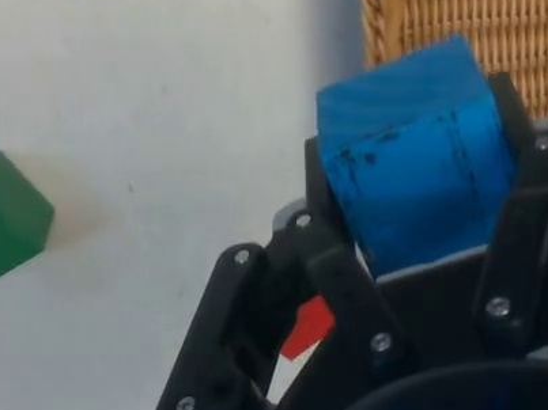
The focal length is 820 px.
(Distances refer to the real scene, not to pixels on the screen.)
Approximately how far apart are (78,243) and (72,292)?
3.9 cm

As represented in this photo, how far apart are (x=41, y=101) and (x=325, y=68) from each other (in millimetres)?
165

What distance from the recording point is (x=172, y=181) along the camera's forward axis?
522mm

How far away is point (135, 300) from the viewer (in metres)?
0.56

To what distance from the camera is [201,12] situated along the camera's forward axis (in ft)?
1.55

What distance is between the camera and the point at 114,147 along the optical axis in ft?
1.67

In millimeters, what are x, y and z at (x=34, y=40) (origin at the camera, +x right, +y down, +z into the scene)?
(-131, -90, 474)

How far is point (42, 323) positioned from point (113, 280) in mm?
60

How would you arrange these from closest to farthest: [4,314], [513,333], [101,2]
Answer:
[513,333] → [101,2] → [4,314]

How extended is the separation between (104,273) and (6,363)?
4.06 inches

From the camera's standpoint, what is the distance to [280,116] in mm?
506

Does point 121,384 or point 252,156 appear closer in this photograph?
point 252,156

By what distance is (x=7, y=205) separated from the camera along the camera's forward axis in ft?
1.57

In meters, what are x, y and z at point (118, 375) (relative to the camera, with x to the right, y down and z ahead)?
(-0.112, 0.123, 0.597)

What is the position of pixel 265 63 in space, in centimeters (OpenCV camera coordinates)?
(-0.5, -8.2, 48.9)

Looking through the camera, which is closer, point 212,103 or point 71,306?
point 212,103

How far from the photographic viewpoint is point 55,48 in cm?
47.7

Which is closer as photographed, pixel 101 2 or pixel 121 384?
pixel 101 2

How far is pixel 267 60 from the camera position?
48.8cm

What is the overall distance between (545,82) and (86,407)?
39.1cm

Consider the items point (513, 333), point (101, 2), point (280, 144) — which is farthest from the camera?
point (280, 144)

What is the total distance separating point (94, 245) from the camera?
541mm
